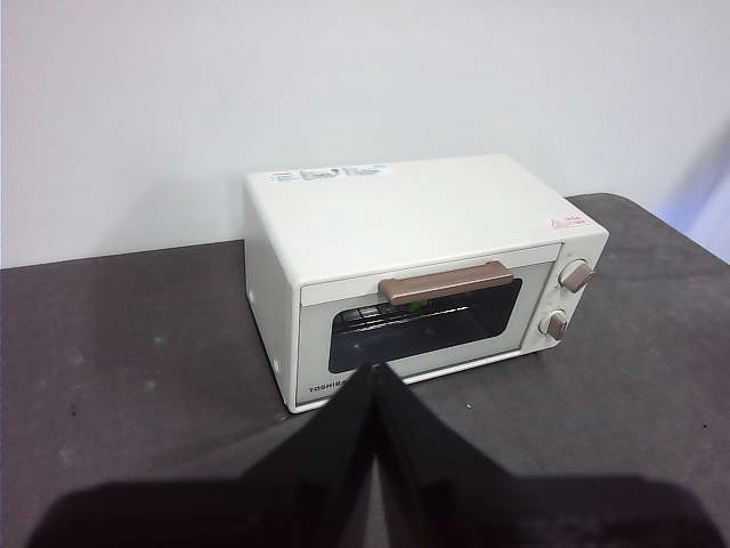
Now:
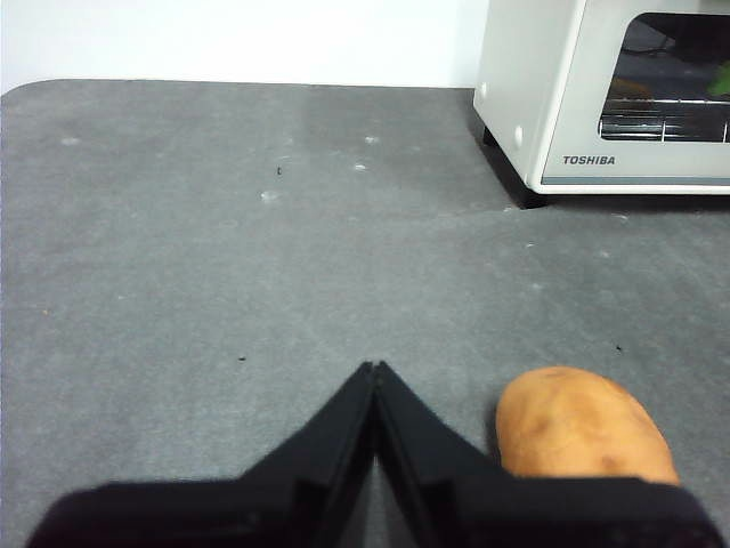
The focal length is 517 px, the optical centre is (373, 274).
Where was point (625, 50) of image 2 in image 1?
[334, 333]
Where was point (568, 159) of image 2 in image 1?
[312, 388]
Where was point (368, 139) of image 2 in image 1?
[156, 340]
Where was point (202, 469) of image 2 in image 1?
out of view
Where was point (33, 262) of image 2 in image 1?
out of view
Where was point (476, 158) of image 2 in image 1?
[253, 348]
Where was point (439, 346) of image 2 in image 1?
out of view
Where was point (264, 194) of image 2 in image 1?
[62, 450]
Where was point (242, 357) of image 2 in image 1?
out of view
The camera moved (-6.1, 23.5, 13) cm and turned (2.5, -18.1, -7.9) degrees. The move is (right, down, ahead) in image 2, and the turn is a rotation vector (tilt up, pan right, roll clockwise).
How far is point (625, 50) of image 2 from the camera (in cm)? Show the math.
Match in image 1: (334, 333)
Lens distortion: small
With the camera's turn undone = (334, 333) rotated by (-2.5, 18.1, 7.9) degrees = (490, 363)
Shift in y = 363 − 50 = 313 px
Pixels from centre = 363 − 274 = 89 px
Depth = (focal length × move down − pixels from centre × move ahead) ÷ shift = (517 × 23.5 − 89 × 13) ÷ 313 = (12149.5 − 1157) ÷ 313 = 10992.5 ÷ 313 = 35.1 cm
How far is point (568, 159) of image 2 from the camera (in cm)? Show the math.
Match in image 1: (312, 388)
Lens distortion: small
With the camera's turn undone = (312, 388) rotated by (-2.5, 18.1, 7.9) degrees = (459, 415)
Shift in y = 415 − 159 = 256 px
Pixels from centre = 415 − 274 = 141 px
Depth = (focal length × move down − pixels from centre × move ahead) ÷ shift = (517 × 23.5 − 141 × 13) ÷ 256 = (12149.5 − 1833) ÷ 256 = 10316.5 ÷ 256 = 40.3 cm
